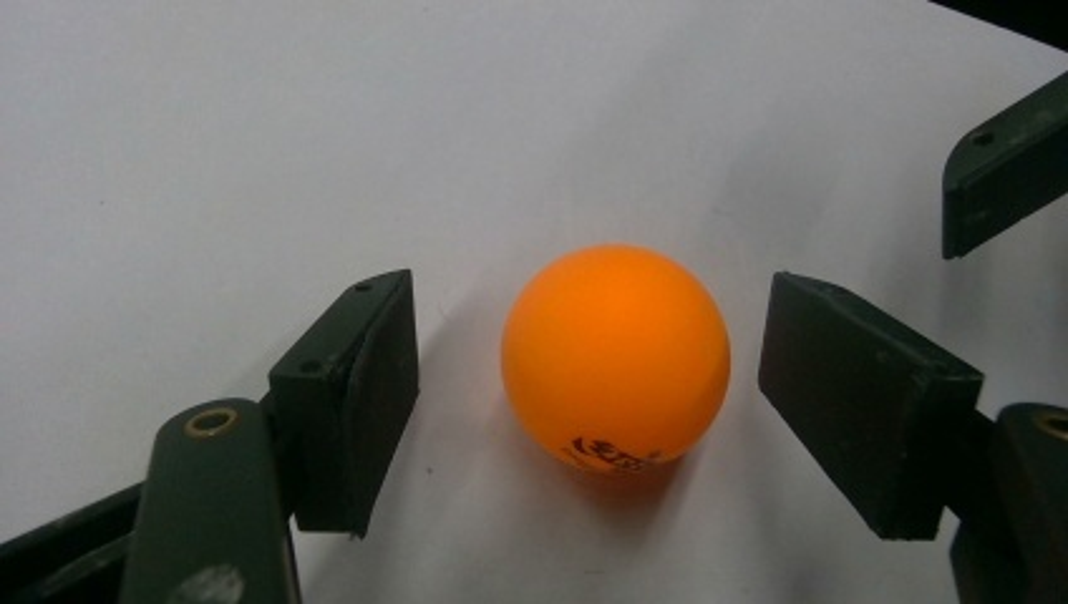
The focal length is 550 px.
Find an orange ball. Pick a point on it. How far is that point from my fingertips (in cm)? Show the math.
Where the fingertips would meet: pixel (582, 311), depth ≈ 11.2 cm
Orange ball: pixel (613, 346), depth ≈ 8.1 cm
Forward = object depth - fingertip depth = 8.1 - 11.2 = -3.1 cm
Right of the fingertips ≈ 0.2 cm
Down from the fingertips ≈ 0.5 cm
Straight-line distance = √(forward² + right² + down²) = √((-3.1)² + 0.2² + 0.5²) = 3.1 cm
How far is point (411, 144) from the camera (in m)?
0.148
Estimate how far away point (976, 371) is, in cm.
6.5
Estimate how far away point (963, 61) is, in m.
0.213
